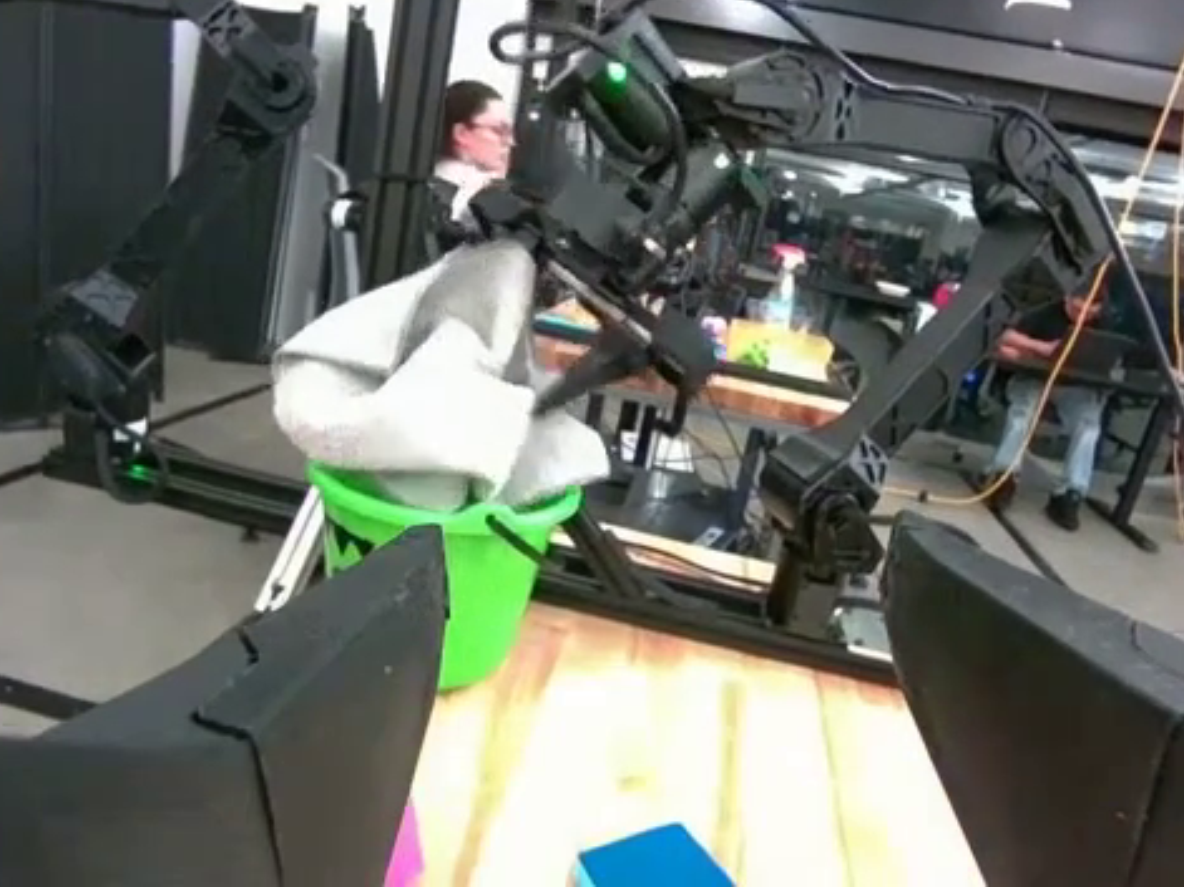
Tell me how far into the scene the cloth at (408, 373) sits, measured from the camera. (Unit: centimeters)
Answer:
~42.9 cm
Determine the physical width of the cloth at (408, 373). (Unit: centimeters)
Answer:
~13.9 cm
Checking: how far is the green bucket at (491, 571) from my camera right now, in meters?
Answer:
~0.464 m
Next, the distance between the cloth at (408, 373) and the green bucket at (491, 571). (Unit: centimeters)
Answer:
~12.2 cm
